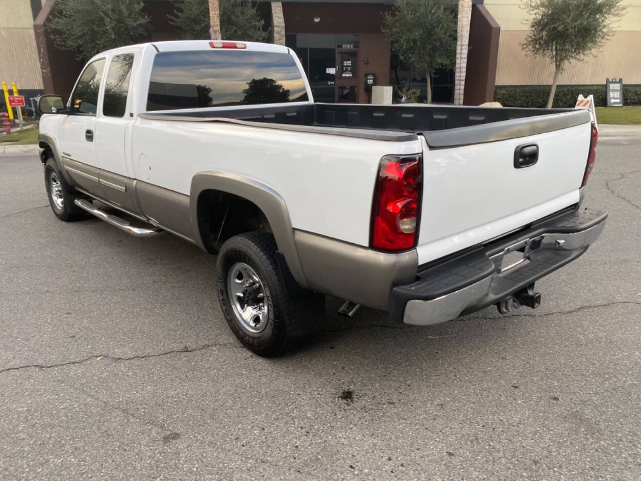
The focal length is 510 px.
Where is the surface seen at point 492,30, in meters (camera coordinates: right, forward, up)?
(6.79, 20.28, 8.28)

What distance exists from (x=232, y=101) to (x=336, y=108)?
110 centimetres

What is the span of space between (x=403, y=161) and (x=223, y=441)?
1640 mm

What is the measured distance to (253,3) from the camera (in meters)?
20.4

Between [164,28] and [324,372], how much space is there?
21.1 meters

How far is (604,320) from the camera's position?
375cm

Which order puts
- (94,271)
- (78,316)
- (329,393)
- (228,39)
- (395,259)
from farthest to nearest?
1. (228,39)
2. (94,271)
3. (78,316)
4. (329,393)
5. (395,259)

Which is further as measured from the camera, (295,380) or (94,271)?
(94,271)

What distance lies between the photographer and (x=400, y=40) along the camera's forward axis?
65.3 feet

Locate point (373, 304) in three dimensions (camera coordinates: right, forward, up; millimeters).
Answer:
(265, 2588, -322)

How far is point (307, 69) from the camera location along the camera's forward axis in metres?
22.9

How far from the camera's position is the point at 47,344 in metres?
3.54

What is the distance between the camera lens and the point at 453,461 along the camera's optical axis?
2.41 m

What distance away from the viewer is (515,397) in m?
2.89

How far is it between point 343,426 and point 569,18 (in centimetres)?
2083

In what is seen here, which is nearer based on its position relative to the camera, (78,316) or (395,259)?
(395,259)

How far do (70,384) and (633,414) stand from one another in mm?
3173

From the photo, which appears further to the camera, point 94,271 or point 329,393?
point 94,271

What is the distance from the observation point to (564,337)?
3533 millimetres

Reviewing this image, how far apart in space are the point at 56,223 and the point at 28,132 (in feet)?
39.8

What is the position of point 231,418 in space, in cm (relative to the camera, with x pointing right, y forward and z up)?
(-48, 275, -95)

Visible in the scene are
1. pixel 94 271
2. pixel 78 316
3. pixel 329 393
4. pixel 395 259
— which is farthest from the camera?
pixel 94 271

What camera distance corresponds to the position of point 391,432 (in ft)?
8.62
